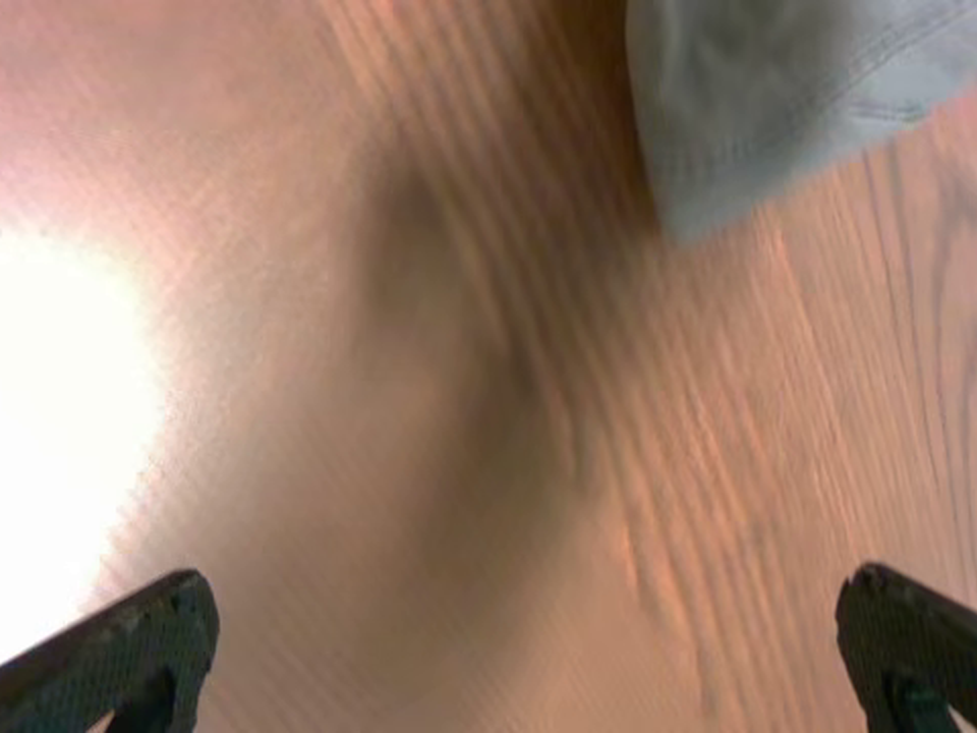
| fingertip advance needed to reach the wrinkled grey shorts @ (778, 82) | 19.9 cm |
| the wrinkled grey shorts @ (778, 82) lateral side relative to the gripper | Right |
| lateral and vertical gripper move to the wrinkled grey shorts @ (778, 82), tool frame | 9.5 cm right, 6.0 cm up |
